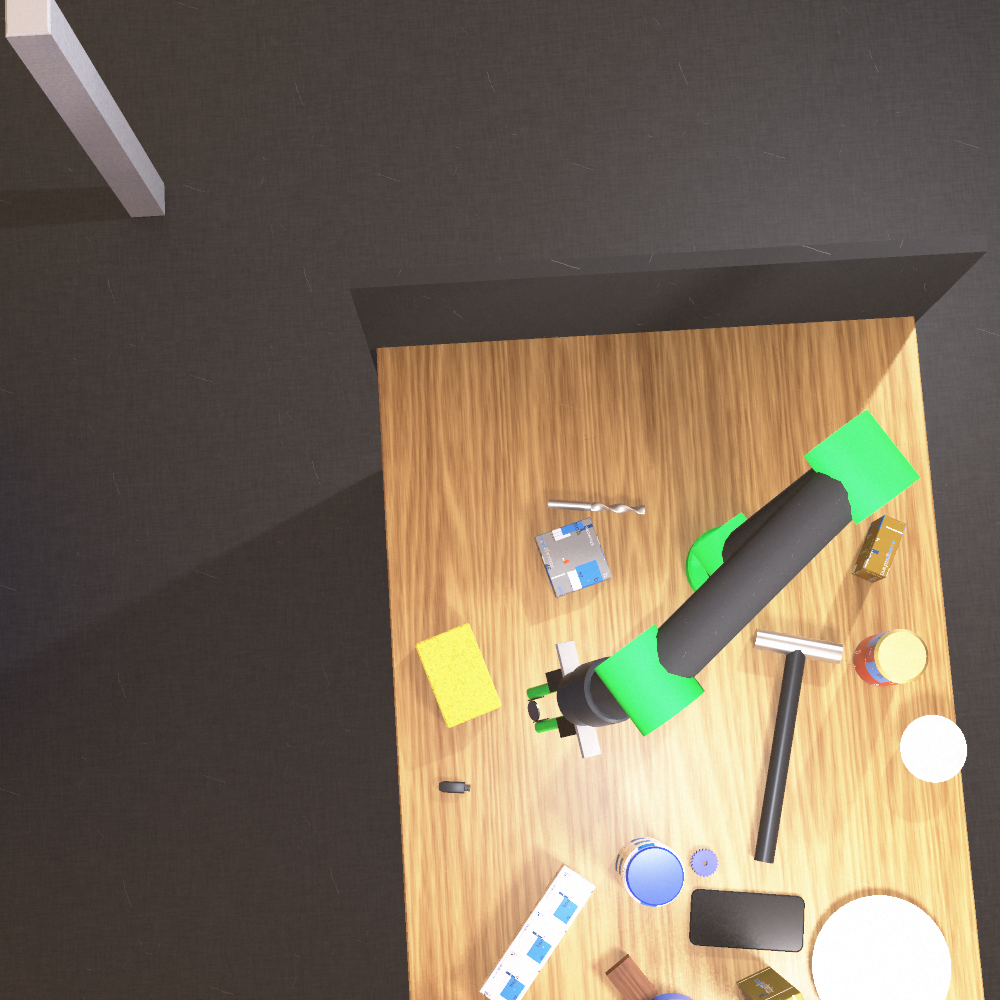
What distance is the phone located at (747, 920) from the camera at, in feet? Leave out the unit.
6.5
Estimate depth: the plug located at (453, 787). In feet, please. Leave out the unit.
6.6
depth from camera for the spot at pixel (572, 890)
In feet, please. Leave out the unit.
6.4
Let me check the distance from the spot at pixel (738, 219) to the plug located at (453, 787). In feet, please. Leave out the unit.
4.9
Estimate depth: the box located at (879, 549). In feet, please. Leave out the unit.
6.5
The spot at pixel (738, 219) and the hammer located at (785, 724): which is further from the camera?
spot at pixel (738, 219)
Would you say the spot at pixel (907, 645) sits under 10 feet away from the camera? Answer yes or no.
Yes.
